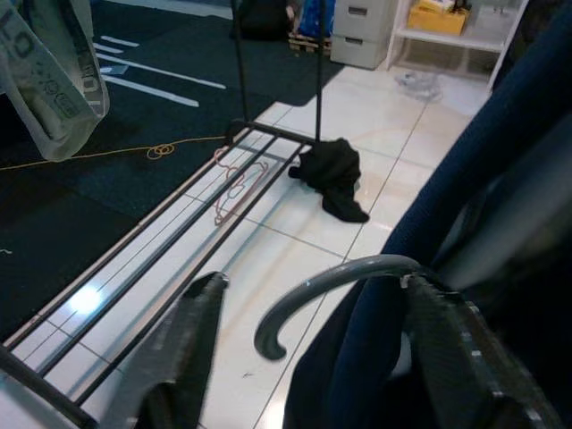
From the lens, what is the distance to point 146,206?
3.896 ft

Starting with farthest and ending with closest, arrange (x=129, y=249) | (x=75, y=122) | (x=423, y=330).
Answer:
1. (x=129, y=249)
2. (x=75, y=122)
3. (x=423, y=330)

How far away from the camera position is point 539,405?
0.064m

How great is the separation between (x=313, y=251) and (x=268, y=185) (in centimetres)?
24.1

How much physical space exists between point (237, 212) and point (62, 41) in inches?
31.41

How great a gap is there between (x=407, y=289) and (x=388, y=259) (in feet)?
0.041

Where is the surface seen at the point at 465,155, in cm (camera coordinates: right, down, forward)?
(5.0, -1.7, 10.3)

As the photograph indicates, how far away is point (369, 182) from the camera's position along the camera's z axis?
132.4cm

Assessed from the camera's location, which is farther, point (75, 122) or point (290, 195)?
point (290, 195)

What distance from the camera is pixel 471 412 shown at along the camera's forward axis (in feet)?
0.231

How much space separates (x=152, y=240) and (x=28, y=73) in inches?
31.18

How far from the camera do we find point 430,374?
0.287 feet

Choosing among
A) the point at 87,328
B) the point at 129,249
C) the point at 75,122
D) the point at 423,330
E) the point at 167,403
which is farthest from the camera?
the point at 129,249

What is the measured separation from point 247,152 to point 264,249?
48.3cm

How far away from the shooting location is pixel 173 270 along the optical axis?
1.037m

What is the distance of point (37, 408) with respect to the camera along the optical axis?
0.793 m

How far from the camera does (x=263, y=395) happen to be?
2.647 ft

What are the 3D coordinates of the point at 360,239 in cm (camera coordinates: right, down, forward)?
(22.0, 7.9, 112.3)

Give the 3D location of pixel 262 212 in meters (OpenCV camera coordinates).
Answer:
(-0.090, -0.007, 1.201)

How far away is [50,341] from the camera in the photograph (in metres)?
0.887

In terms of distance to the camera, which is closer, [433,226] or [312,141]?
[433,226]

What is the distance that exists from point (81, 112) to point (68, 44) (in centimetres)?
10.5
